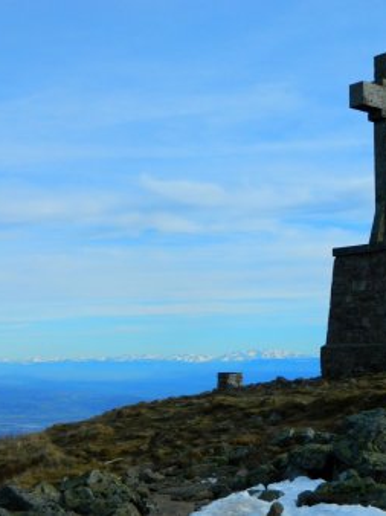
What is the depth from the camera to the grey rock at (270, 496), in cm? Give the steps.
Edges: (258, 492), (281, 496)
Real size parallel to the image plane ≈ 26.2 cm
Size in the image = √((281 - 258)² + (496 - 492)²) = 23 px
Focal length ≈ 840 px
Depth = focal length × real size / size in the image = 840 × 26.2 / 23 = 956.9 cm
